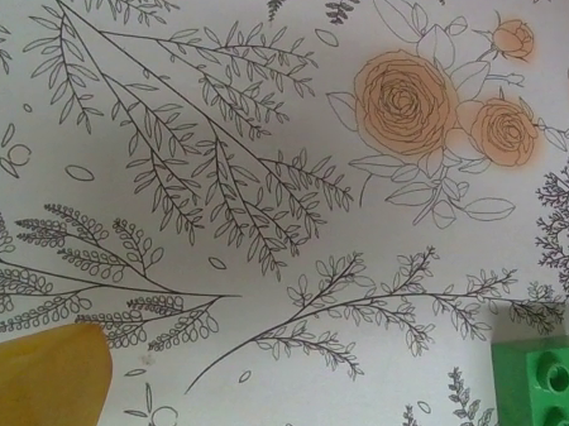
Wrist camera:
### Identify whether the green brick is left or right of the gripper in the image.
Right for the green brick.

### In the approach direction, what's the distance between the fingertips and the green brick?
Looks like 0.03 m.

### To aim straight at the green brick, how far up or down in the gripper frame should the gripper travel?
Target offset 0.06 m down.

